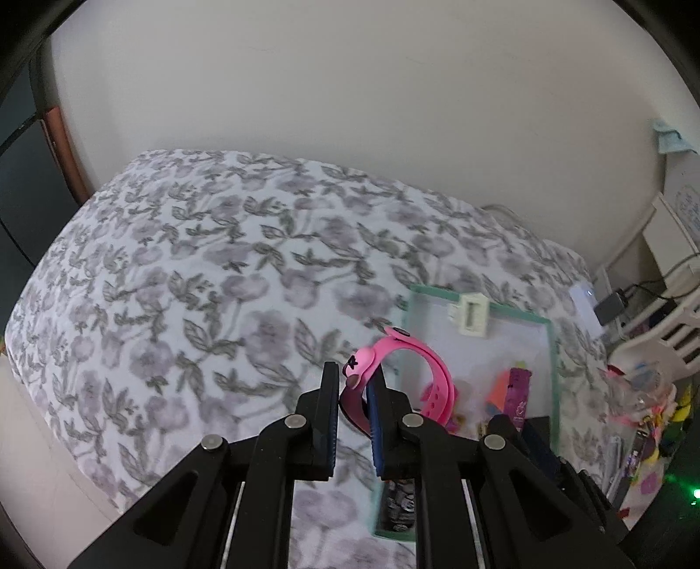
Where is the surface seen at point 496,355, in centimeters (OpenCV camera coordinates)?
(19.8, 7.3, 31.6)

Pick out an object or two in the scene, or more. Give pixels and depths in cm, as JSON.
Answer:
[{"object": "bright pink silicone wristband", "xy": [420, 376], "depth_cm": 29.7}, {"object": "grey floral bedspread", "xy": [197, 280], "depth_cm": 34.0}]

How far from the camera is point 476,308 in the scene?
308 millimetres

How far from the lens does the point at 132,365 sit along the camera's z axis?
0.865 feet

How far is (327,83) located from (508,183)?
1.342ft

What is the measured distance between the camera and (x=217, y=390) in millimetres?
269

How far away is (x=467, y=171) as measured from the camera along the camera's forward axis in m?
0.457

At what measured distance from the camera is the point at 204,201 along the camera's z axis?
431mm

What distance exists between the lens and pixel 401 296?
0.355 metres

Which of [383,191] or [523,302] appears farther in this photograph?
[383,191]

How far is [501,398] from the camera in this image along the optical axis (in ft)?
0.840

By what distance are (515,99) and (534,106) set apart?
0.039 metres

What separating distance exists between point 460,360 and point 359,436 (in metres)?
0.155

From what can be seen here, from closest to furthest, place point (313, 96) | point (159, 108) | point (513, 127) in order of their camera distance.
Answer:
point (513, 127), point (313, 96), point (159, 108)

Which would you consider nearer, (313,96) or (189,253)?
(189,253)

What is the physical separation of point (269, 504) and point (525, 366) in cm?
37.4

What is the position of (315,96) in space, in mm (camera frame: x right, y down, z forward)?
(-66, -403, 415)

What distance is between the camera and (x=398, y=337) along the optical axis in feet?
0.392
